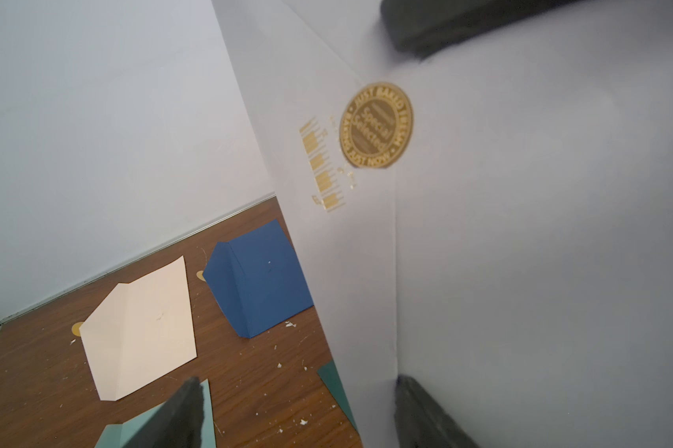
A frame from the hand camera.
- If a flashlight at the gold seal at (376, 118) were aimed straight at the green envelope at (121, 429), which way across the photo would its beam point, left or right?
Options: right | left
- left
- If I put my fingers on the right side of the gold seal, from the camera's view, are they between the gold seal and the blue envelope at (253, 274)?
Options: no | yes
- no
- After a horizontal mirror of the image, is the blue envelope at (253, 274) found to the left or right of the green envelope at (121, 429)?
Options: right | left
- left
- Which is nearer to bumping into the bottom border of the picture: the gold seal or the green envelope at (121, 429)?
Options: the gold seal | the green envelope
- the green envelope
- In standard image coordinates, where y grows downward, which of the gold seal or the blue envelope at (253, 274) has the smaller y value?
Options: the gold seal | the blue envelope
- the gold seal
